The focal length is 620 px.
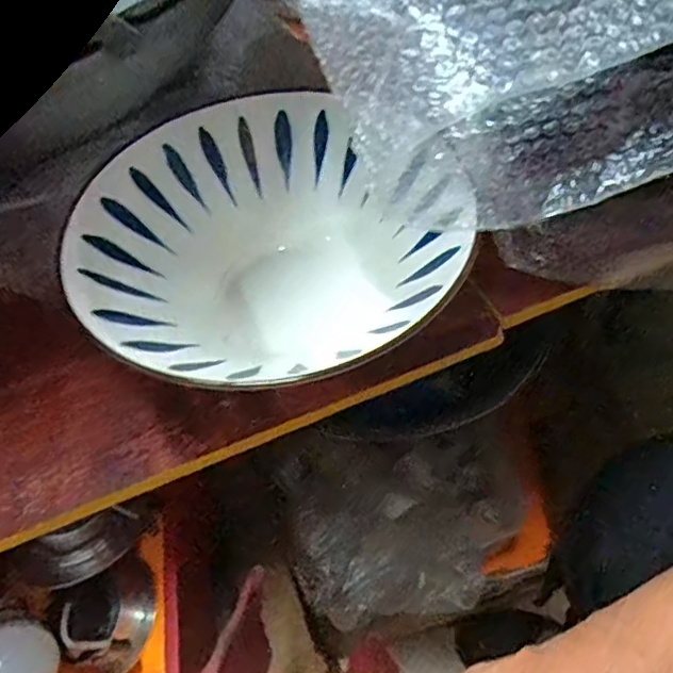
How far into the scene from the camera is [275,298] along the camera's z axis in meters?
0.34

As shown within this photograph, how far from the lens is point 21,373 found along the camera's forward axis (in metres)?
0.33

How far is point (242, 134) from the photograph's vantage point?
355 mm

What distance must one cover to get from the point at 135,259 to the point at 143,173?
50 mm

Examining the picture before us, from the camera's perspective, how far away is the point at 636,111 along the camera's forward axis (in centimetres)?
24.2

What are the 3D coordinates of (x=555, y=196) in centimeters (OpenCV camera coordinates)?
(8.7, -5.6, 24.8)

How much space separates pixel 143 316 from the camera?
29.8 cm

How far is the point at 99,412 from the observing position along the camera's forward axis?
1.042ft

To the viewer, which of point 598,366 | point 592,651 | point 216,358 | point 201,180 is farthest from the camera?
point 598,366

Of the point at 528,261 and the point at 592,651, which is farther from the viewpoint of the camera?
the point at 528,261

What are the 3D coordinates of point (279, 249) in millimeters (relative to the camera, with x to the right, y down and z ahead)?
(-33, -50, 357)

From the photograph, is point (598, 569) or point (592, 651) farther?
point (598, 569)

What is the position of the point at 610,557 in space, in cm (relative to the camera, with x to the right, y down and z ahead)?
(28.2, 22.8, 64.0)

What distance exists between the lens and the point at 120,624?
41.7cm

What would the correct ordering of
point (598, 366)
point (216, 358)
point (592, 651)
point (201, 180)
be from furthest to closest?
point (598, 366) → point (201, 180) → point (216, 358) → point (592, 651)

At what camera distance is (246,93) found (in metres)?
0.35

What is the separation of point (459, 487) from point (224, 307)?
0.43 m

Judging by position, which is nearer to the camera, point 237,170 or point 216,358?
point 216,358

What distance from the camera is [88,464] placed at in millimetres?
305

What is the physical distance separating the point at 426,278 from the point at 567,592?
19.55 inches

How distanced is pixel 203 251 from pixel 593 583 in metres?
0.54

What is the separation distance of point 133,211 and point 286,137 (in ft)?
0.32

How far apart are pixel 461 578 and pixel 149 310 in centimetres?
31.7
